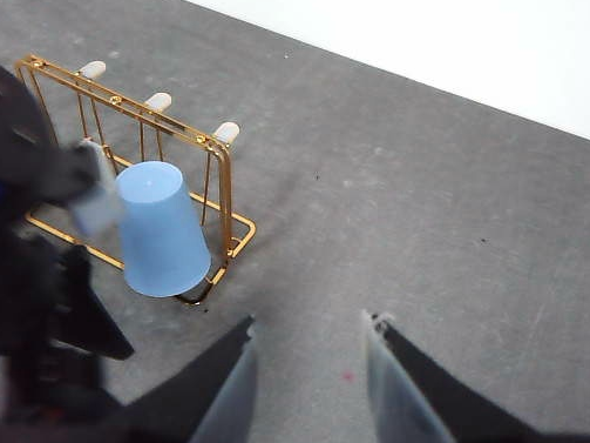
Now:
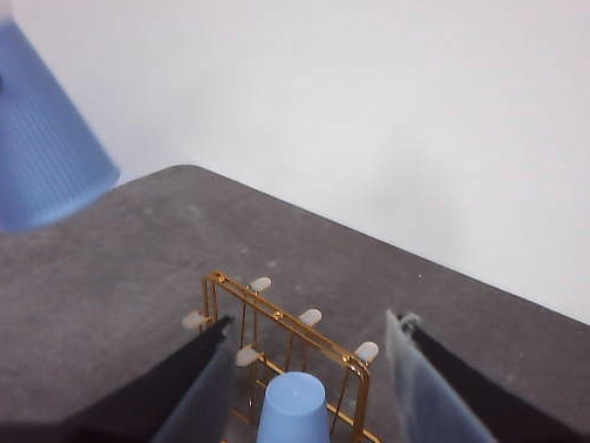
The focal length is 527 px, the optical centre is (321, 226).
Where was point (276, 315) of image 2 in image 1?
[113, 100]
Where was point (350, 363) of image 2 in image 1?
[207, 144]
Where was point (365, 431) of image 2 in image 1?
[235, 215]
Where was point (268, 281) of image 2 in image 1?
[102, 65]
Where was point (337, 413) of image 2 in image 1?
[205, 202]
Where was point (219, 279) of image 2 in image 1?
[36, 63]
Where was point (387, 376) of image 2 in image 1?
[257, 162]
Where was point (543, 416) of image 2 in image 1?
on the gripper
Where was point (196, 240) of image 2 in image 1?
[12, 30]
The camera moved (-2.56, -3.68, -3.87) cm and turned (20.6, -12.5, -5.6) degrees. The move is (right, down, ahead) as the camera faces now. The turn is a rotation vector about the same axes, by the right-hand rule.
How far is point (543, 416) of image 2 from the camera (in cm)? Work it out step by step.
Match in image 1: it moves with the camera, so can't triangulate
Estimated depth: about 8.7 cm
